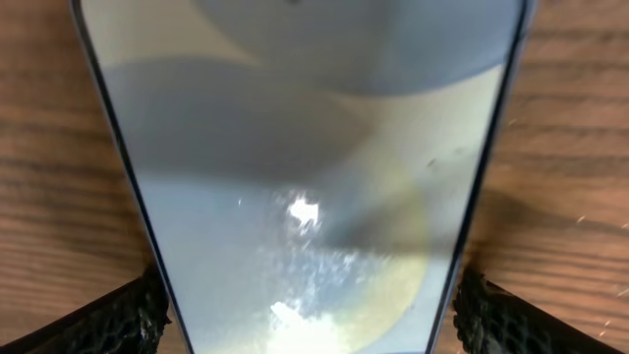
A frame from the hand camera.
How far off is the phone from the fingertips in each gripper direction? Report lengths in centimeters. Answer: left 0.1 / up 5.6 / back 0.7
